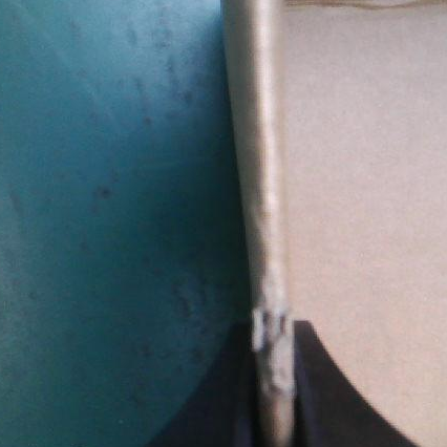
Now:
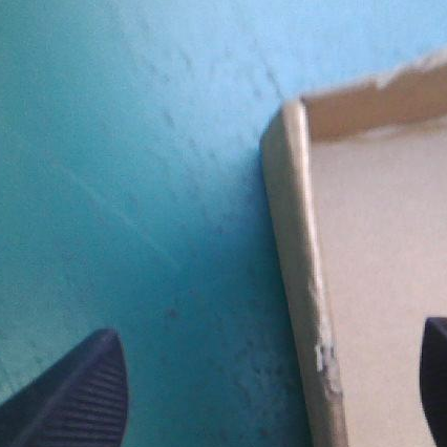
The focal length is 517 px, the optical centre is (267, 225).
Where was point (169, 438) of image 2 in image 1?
[76, 344]
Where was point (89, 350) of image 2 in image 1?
on the gripper
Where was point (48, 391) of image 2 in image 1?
on the gripper
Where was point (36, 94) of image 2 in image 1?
out of view
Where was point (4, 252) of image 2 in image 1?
out of view
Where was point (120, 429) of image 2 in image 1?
on the gripper
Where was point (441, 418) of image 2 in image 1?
on the gripper
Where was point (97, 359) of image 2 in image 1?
on the gripper
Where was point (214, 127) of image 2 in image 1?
out of view
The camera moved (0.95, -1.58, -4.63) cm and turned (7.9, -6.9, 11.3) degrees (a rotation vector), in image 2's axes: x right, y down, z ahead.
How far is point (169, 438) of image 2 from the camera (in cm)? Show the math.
Same point in image 1: (76, 344)
Lens distortion: small
With the camera's turn undone = (76, 344) rotated by (-7.9, 6.9, -11.3) degrees = (171, 446)
Shift in y = 446 - 438 = 8 px, too small to triangulate
Depth: about 22.4 cm
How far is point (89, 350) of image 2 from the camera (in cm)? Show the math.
Same point in image 1: it moves with the camera, so can't triangulate
Depth: about 10.3 cm
